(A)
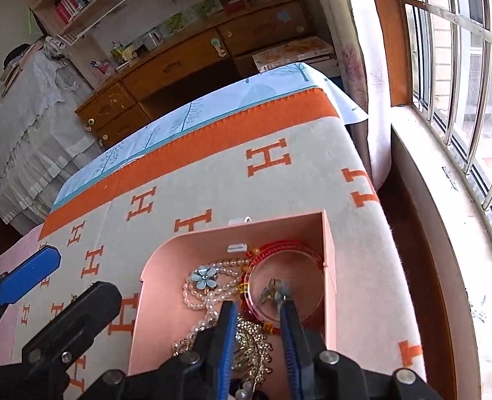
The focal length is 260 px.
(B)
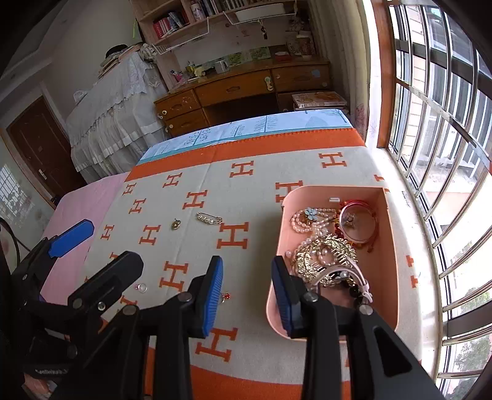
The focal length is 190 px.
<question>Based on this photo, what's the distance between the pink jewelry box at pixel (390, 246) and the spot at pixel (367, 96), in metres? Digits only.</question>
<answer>0.611</answer>
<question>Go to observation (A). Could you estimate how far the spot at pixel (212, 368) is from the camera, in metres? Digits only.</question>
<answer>0.067</answer>
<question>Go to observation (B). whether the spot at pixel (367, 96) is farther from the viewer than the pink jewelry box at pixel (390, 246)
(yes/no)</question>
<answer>yes</answer>
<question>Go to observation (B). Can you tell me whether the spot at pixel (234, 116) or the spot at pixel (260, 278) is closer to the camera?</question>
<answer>spot at pixel (260, 278)</answer>
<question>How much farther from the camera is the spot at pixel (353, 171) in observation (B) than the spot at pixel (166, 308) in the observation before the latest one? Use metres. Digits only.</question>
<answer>0.102</answer>
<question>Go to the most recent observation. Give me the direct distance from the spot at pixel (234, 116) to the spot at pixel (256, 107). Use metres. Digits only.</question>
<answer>0.206</answer>
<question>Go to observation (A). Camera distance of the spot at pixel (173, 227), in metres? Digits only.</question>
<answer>0.262</answer>
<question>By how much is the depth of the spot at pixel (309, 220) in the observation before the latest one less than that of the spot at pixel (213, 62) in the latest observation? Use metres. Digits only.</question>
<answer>1.057</answer>
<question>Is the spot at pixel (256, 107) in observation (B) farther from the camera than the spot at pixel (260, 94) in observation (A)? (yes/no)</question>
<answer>yes</answer>
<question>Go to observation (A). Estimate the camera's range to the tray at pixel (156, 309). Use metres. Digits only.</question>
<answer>0.170</answer>
